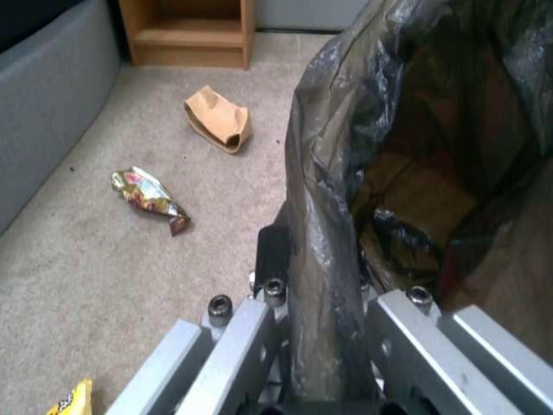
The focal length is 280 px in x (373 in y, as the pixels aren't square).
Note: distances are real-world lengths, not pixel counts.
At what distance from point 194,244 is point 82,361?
0.209 meters

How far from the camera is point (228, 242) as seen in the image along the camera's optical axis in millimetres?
529

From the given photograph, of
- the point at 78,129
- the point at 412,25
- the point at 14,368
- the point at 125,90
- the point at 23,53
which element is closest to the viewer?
the point at 412,25

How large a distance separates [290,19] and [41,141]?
96.7 cm

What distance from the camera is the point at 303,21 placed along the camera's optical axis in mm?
1210

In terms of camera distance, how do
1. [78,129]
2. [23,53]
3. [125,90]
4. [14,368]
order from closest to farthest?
[14,368]
[23,53]
[78,129]
[125,90]

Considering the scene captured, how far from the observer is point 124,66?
977mm

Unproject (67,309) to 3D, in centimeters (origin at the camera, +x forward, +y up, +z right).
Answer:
(44.0, -11.5, -32.5)

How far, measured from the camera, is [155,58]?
1.000 m

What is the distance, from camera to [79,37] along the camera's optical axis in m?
0.694

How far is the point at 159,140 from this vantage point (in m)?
0.721

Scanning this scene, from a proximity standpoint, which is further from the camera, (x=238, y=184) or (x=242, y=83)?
(x=242, y=83)

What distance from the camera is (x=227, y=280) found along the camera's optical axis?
1.577 feet

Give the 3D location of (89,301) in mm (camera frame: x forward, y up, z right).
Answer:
(449, -108, -297)

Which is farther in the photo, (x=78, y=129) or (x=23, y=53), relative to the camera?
(x=78, y=129)

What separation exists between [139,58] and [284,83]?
0.523 metres

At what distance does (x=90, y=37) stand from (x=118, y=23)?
0.249 m

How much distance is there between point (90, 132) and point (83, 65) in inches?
4.86

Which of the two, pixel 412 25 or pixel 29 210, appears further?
pixel 29 210

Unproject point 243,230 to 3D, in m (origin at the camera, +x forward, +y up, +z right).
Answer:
(0.545, -0.029, -0.064)

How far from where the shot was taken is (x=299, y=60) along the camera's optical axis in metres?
1.045

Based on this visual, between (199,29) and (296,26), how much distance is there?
0.422m

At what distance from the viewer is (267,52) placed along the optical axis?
3.594 ft
